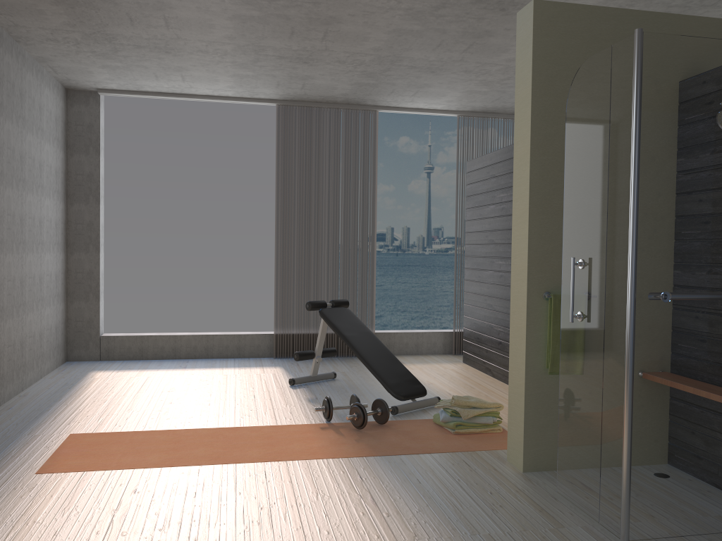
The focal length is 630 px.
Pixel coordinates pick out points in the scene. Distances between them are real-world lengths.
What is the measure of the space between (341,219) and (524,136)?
11.9 feet

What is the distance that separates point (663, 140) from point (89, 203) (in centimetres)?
557

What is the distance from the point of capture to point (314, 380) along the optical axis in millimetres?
5555

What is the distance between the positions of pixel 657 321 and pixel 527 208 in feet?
3.31

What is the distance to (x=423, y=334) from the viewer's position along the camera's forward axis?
282 inches

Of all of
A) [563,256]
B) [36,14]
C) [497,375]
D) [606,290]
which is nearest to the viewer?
[606,290]

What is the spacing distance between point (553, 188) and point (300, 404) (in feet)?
8.29

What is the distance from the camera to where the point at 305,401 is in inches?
192

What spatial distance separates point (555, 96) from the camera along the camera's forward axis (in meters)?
3.32

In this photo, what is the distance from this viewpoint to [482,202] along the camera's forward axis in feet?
20.3

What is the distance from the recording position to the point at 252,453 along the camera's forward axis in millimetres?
3608

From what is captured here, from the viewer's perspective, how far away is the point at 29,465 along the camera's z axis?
11.0ft

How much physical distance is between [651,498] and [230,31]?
397cm

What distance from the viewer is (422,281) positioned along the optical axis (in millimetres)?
36629

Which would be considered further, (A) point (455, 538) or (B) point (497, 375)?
(B) point (497, 375)

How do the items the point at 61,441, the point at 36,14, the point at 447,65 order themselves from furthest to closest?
1. the point at 447,65
2. the point at 36,14
3. the point at 61,441

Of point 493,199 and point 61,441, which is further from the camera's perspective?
point 493,199

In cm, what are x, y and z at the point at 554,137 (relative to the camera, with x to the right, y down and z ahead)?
(103, -71, 333)

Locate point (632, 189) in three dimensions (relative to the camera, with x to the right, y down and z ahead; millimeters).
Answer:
(1082, -322, 2496)

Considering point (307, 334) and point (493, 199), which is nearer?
point (493, 199)

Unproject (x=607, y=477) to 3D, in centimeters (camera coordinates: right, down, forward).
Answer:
(104, 88, 265)

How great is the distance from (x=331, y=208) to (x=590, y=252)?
4.29 metres

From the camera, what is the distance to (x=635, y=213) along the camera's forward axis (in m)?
2.49
